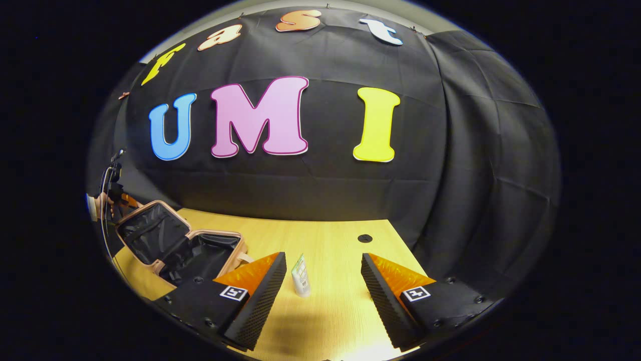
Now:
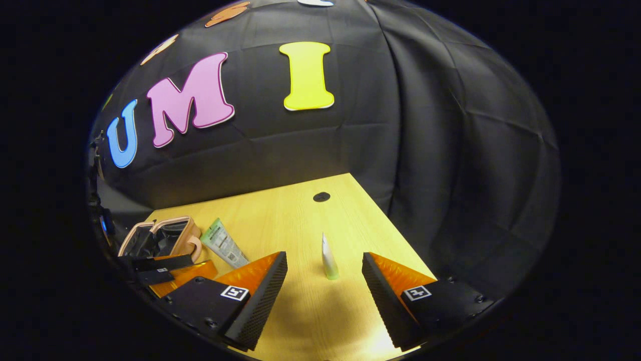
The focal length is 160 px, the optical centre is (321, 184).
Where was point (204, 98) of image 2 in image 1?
[279, 124]
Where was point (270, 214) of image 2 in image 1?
[319, 247]
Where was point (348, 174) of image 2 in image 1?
[387, 221]
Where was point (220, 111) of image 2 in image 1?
[294, 143]
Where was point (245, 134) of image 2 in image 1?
[311, 171]
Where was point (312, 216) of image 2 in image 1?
[357, 255]
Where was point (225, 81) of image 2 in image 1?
[303, 113]
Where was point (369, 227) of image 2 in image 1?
hidden
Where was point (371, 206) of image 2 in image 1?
[404, 252]
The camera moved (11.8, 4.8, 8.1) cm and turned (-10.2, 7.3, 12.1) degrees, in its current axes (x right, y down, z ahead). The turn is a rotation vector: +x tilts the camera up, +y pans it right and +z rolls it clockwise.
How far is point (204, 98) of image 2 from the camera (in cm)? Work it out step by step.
Match in image 1: (279, 124)
Lens distortion: too large to triangulate
Depth by eye ≈ 32.3 cm
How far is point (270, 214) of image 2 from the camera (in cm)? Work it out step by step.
Match in image 1: (319, 247)
Lens distortion: too large to triangulate
Depth by eye ≈ 45.5 cm
